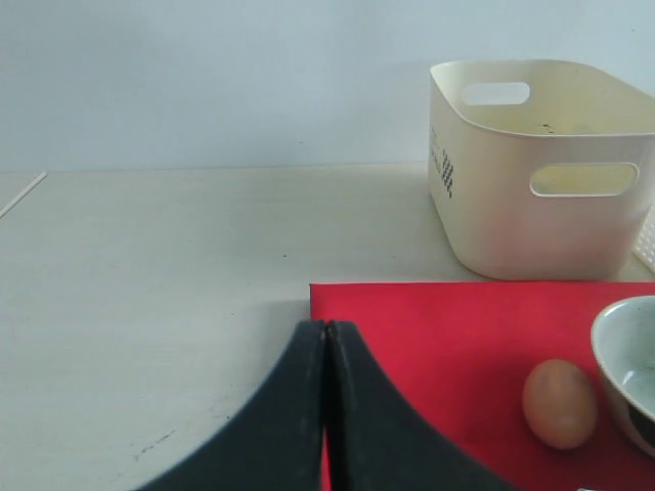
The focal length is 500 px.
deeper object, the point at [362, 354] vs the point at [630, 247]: point at [630, 247]
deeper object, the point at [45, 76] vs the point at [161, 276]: point at [45, 76]
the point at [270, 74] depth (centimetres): 65.8
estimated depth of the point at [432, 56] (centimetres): 65.1
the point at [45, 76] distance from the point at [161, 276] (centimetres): 35.8
